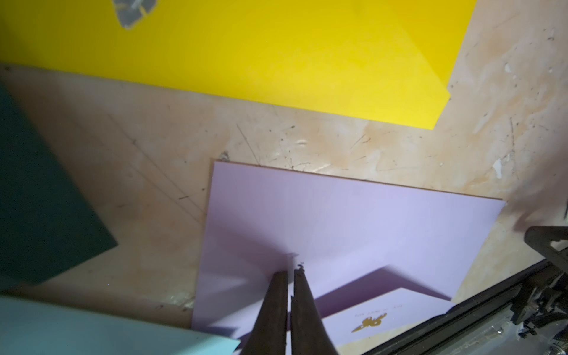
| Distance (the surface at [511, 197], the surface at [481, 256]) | 5 centimeters |
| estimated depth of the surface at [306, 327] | 6 centimeters |
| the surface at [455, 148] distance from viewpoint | 12 centimeters |
